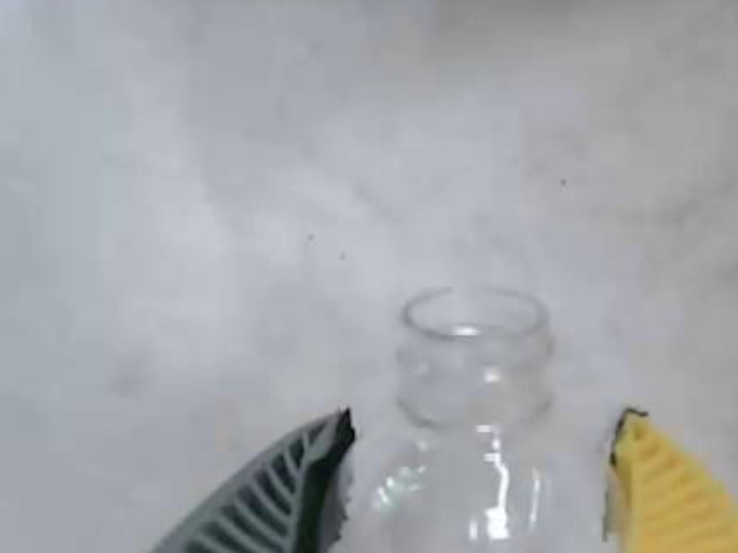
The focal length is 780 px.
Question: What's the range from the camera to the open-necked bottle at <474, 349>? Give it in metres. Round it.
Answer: Approximately 0.14 metres

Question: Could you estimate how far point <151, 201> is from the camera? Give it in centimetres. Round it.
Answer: Approximately 17 centimetres

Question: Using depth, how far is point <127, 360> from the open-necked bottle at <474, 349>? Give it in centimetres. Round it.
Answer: Approximately 8 centimetres

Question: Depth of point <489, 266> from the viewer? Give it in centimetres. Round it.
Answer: Approximately 15 centimetres

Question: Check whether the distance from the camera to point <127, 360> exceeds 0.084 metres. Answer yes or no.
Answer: Yes

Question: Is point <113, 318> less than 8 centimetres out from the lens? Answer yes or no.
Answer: No

